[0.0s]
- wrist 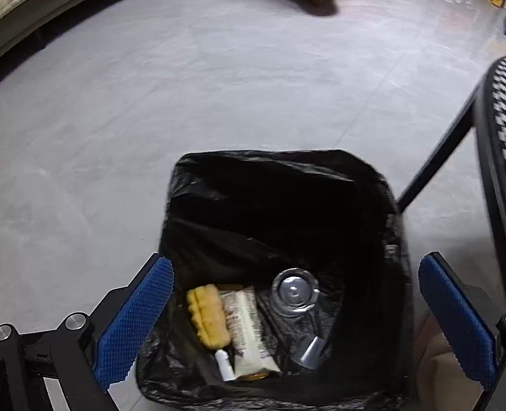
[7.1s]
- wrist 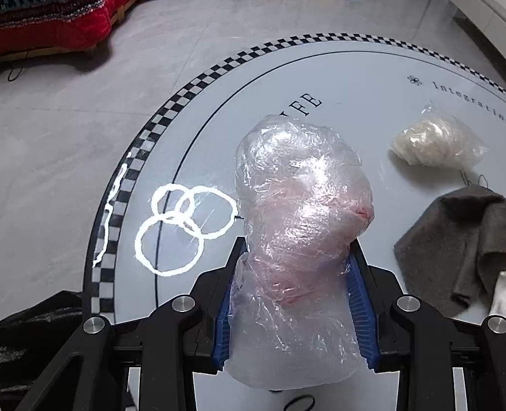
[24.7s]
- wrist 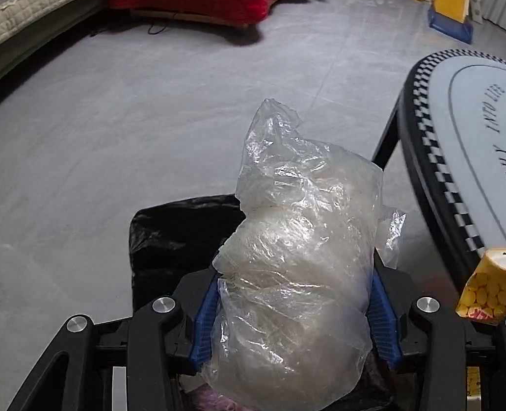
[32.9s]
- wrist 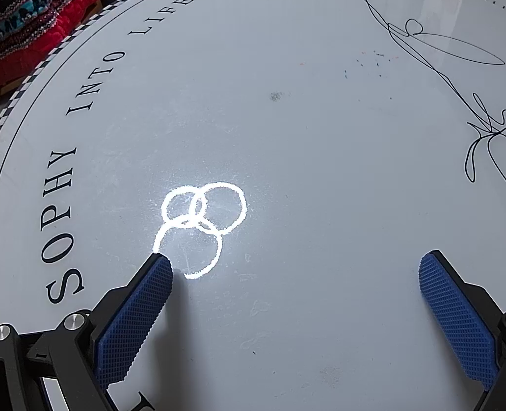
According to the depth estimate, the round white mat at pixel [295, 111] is sixteen centimetres from the camera.
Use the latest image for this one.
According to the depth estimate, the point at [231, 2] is twenty-five centimetres from the camera.
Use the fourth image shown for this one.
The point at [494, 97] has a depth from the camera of fifteen centimetres.
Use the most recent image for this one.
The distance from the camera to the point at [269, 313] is eleven centimetres.
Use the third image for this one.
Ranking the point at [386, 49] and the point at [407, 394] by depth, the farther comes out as the point at [386, 49].
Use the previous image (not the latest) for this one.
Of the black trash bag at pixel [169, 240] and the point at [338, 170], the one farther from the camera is the black trash bag at pixel [169, 240].
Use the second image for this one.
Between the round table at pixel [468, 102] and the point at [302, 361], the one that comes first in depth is the point at [302, 361].
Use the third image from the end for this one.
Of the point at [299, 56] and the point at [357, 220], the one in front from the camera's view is the point at [357, 220].
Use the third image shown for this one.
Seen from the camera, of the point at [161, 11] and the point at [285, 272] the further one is the point at [161, 11].
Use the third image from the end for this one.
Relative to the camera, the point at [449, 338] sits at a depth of six centimetres.
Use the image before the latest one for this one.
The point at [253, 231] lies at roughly ten centimetres from the camera.
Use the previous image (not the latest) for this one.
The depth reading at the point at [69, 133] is eighty-five centimetres.
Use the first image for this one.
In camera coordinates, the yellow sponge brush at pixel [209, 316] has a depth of forty-seven centimetres.
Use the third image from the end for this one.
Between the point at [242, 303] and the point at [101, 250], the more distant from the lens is the point at [101, 250].
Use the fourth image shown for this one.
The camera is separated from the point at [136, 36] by twenty-three centimetres.
